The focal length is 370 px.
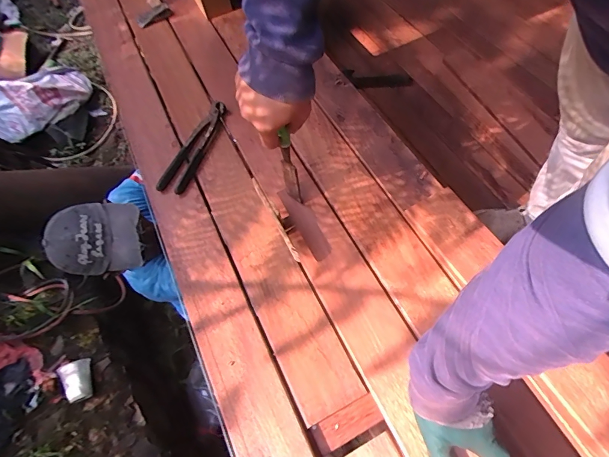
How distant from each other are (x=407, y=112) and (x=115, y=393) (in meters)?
1.242

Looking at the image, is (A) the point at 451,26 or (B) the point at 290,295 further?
(A) the point at 451,26

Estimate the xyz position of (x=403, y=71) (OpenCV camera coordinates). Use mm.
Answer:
(370, -579, 1353)

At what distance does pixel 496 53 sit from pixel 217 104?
1065 millimetres

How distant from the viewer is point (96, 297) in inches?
48.32

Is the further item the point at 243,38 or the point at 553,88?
the point at 553,88

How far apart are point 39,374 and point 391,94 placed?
54.50 inches

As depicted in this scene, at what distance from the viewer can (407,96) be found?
4.137 ft

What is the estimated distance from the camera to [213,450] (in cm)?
129.8

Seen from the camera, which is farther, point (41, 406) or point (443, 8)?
point (443, 8)

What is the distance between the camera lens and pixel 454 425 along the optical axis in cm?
41.0

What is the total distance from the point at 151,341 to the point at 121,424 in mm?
442

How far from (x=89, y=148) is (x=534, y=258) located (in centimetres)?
209.0

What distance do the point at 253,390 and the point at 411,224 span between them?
33.1 centimetres

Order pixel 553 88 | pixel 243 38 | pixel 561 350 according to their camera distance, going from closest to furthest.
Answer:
pixel 561 350, pixel 243 38, pixel 553 88

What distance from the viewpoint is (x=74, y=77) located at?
2.080 metres

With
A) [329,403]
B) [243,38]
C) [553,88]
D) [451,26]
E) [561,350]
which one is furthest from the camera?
[451,26]

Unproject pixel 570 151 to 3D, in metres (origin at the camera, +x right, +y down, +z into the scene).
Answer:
(0.527, -0.152, 0.696)

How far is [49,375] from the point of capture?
1143 mm

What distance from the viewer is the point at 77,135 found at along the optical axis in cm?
198.9

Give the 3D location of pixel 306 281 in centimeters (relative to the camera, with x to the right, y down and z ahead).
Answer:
(0.5, 8.0, 56.8)

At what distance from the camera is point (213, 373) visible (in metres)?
0.520

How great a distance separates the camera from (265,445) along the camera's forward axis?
1.527ft
